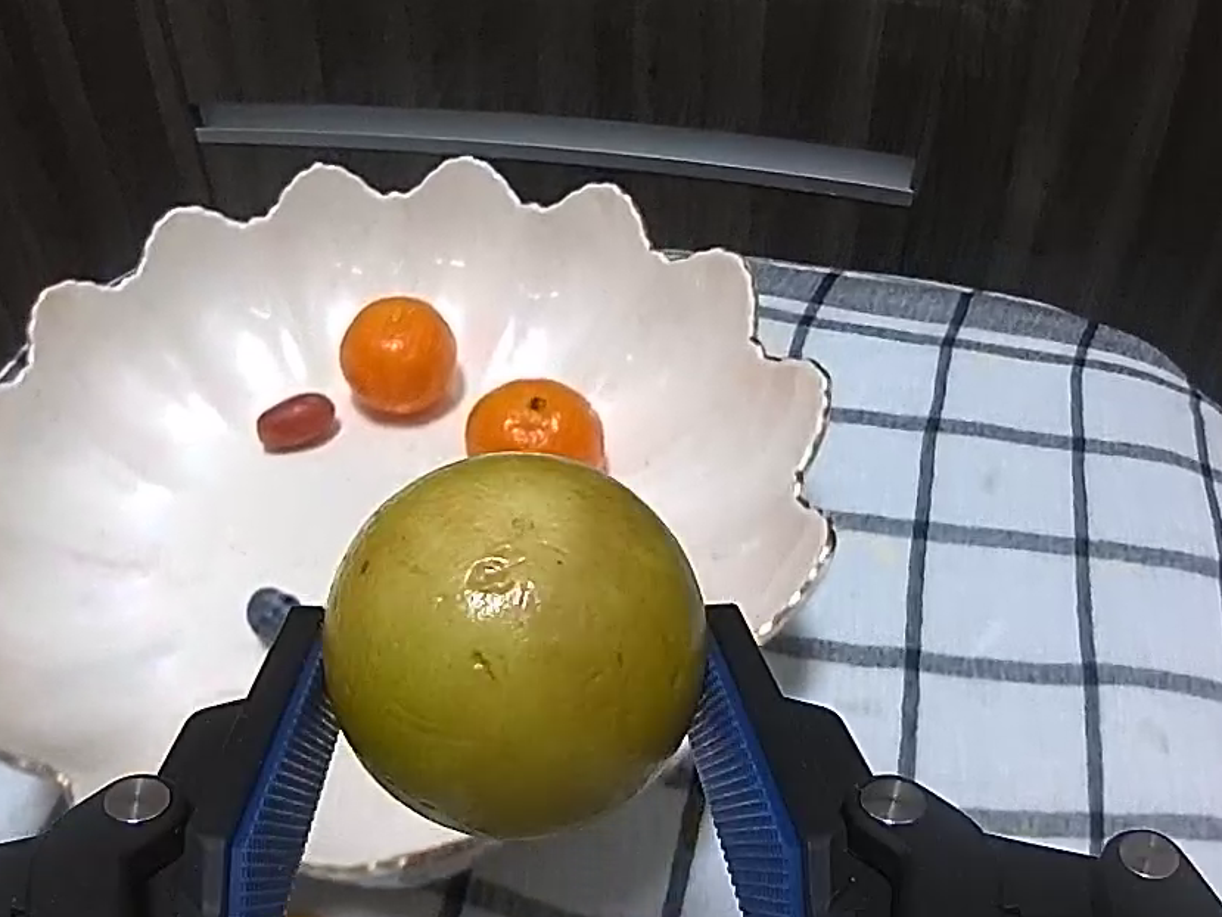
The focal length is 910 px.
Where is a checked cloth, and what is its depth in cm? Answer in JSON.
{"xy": [1069, 615], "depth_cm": 25.8}
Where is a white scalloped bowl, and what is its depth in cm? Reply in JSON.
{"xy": [111, 535], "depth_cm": 30.1}
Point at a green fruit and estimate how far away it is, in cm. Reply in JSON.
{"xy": [512, 634], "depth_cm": 9.1}
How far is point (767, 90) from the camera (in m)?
0.59
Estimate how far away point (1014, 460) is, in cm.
31.1
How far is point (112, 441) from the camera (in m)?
0.32
